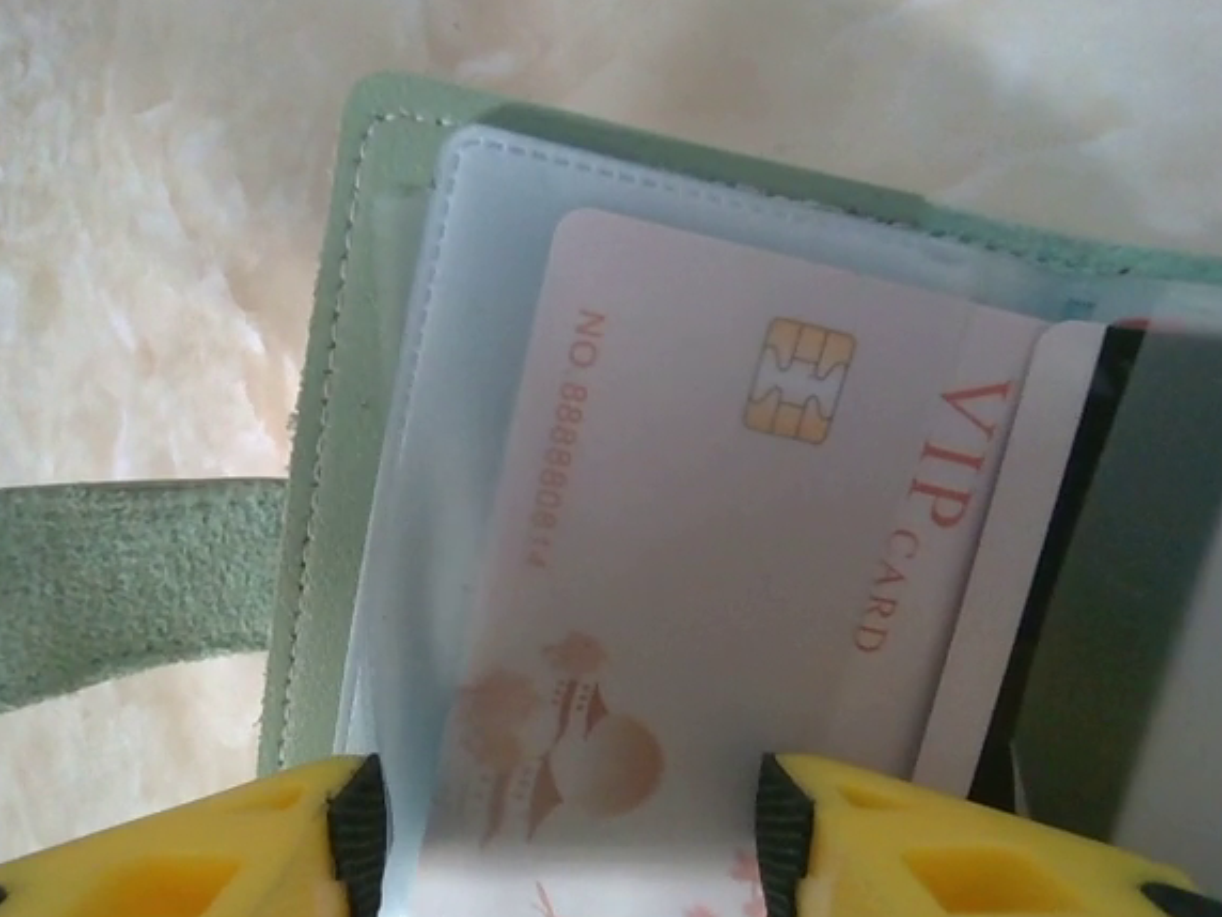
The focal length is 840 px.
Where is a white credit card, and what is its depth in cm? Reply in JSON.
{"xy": [757, 437], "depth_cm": 8.3}
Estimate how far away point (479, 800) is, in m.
0.093
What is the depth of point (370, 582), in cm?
9.1
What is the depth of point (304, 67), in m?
0.182
